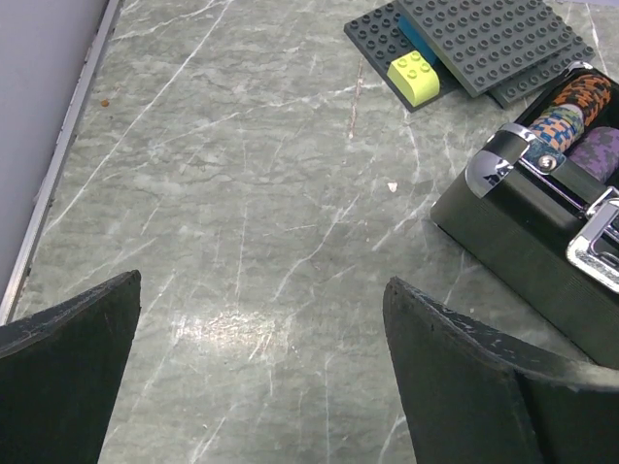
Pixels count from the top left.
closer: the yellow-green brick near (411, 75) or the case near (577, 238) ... case
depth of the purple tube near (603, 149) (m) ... 0.372
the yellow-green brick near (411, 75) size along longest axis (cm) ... 5.2
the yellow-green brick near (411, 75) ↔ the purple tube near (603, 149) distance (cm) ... 18.5
